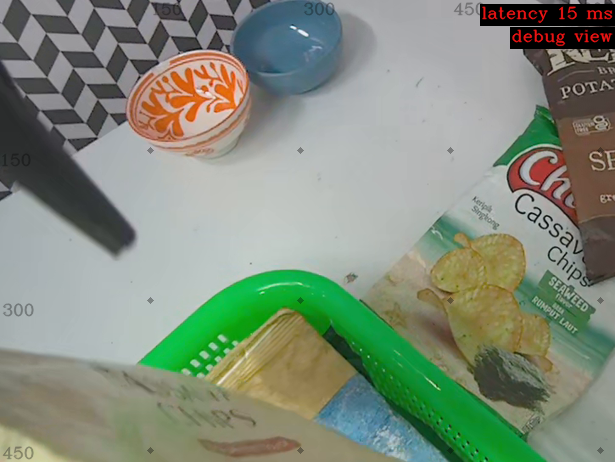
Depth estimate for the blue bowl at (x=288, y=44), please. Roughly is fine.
26 inches.

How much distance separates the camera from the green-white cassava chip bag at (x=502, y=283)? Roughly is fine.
18 inches.

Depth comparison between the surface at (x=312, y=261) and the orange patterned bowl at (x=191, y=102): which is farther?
The orange patterned bowl at (x=191, y=102).

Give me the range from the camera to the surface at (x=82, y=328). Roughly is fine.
22 inches.

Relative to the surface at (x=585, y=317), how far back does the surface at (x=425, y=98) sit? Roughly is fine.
7 inches.

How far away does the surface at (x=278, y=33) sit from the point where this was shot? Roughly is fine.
26 inches.

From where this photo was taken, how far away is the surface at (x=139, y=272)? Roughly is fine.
23 inches.

